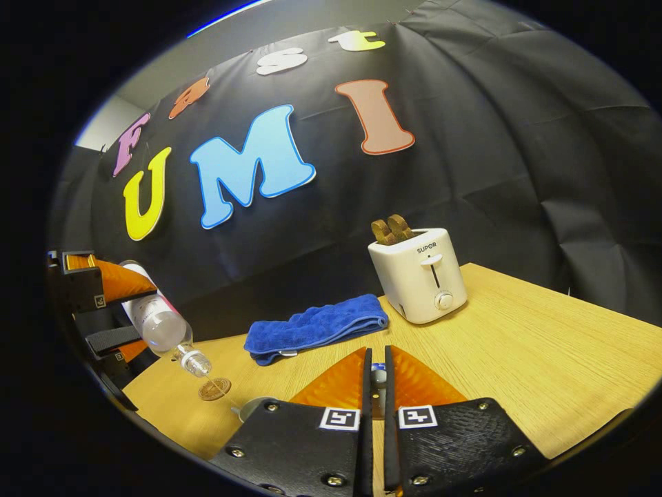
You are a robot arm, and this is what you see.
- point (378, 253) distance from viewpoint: 417 millimeters
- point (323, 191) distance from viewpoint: 564 millimeters
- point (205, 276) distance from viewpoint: 608 millimeters
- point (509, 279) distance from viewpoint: 353 millimeters
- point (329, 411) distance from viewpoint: 61 millimeters
